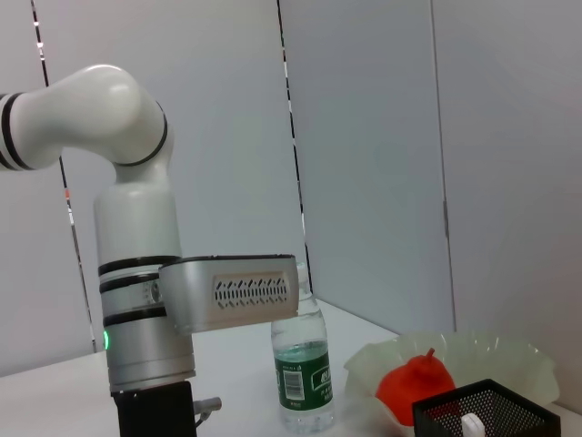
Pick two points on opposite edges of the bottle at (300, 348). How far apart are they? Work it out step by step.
Actual size ≈ 5.6 cm
Edges: (274, 352), (326, 345)
Size in the image = √((326 - 274)² + (352 - 345)²) = 52 px
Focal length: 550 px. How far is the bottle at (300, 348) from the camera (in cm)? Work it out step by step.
Depth = focal length · actual size / size in the image = 550 · 5.6 / 52 = 59.2 cm
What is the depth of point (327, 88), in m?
0.904
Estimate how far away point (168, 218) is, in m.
0.434
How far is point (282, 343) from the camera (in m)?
0.585
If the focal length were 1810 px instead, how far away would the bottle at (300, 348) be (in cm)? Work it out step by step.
Depth = focal length · actual size / size in the image = 1810 · 5.6 / 52 = 194.9 cm
